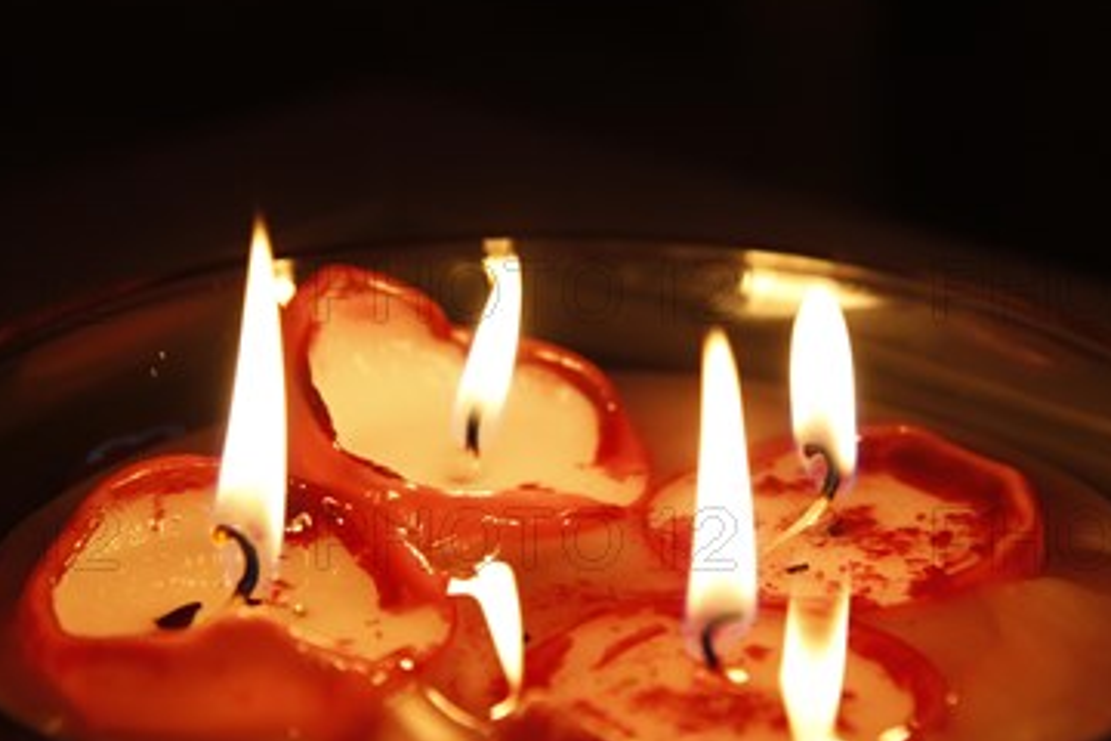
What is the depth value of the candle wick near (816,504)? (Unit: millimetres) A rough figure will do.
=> 358 mm
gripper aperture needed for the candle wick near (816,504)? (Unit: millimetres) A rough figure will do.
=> 2 mm
